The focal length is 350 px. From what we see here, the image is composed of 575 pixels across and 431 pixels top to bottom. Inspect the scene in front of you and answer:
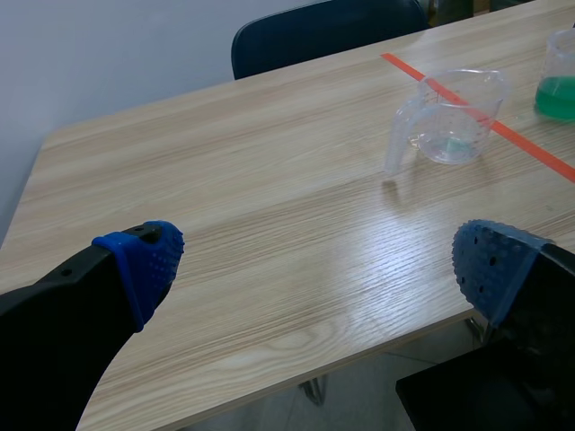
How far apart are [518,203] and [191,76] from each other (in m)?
0.76

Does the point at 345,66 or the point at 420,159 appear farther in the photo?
the point at 345,66

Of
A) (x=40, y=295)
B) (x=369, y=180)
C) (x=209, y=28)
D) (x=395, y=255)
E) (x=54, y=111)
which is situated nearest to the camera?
(x=40, y=295)

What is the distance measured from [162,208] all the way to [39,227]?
0.532 feet

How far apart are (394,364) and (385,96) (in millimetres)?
756

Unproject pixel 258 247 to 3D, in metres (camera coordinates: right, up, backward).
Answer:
(-0.034, -0.027, -0.378)

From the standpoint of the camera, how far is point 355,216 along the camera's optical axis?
39.0cm

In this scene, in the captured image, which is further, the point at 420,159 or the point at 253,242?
the point at 420,159

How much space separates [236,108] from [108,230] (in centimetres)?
30.3

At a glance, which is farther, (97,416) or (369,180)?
(369,180)

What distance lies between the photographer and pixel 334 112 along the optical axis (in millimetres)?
555

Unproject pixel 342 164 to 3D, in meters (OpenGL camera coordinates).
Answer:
(0.068, 0.075, -0.459)

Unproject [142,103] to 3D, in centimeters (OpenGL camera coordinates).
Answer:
(-33.6, 27.1, -79.9)

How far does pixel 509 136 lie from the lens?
1.478 feet

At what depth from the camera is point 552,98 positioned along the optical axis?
0.45 metres

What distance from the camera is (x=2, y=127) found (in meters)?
0.57

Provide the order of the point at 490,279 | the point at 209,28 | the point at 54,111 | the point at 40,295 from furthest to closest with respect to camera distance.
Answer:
the point at 209,28
the point at 54,111
the point at 490,279
the point at 40,295

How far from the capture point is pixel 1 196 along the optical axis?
58.5 cm

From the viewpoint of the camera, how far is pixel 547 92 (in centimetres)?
45.5

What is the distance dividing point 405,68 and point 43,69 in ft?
2.09

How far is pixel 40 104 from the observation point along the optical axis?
0.62 metres

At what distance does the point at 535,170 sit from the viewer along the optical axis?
402 mm

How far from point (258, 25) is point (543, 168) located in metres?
0.58
